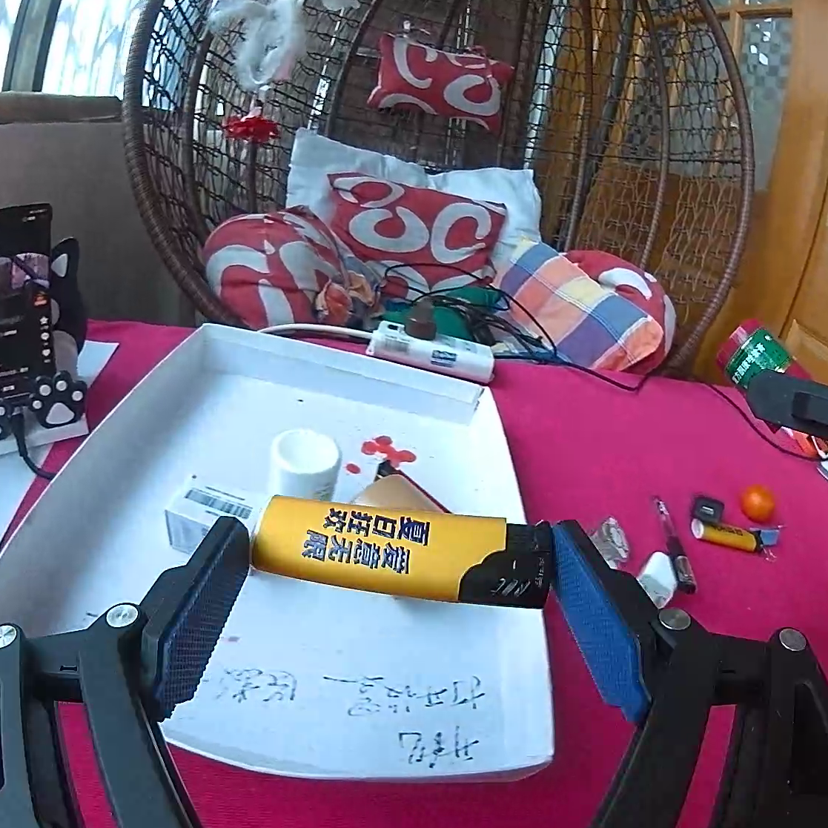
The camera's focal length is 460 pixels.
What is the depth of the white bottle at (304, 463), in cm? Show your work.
Actual size ≈ 3.4 cm
Endpoints: (270, 460), (339, 467)
Size in pixels = √((339 − 270)² + (467 − 460)²) = 69 px
Distance from the camera = focal length × actual size / size in pixels = 460 × 3.4 / 69 = 22.7 cm
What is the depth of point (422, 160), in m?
0.98
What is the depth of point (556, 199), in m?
0.93
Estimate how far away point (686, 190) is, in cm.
66.9
